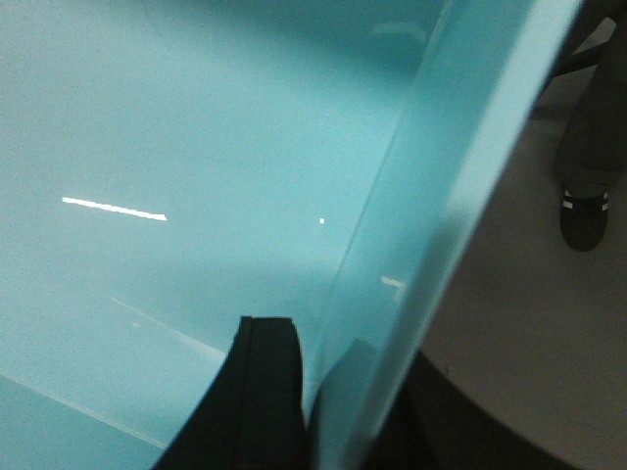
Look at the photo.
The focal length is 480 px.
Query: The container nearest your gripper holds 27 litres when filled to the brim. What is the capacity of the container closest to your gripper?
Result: 27 litres
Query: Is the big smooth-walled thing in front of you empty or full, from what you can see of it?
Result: Looks empty
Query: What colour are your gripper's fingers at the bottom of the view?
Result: They are black.
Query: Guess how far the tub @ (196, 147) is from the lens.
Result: It's 190 mm away.
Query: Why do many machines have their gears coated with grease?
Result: Grease cuts friction and wear between the gear teeth as they turn.
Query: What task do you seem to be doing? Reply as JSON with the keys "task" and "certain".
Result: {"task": "gripping or reaching for the rim of a container", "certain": false}
